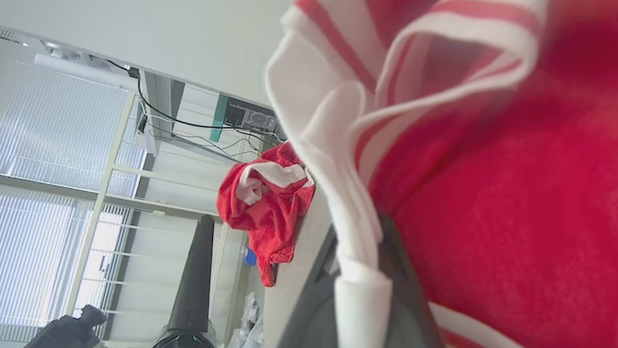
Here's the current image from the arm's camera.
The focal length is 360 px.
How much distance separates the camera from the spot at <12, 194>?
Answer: 6.5 ft
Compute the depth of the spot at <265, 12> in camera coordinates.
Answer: 2.7 ft
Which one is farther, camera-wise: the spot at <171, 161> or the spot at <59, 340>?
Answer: the spot at <171, 161>
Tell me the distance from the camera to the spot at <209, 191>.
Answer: 7.2 ft
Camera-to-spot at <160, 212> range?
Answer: 7.1 ft
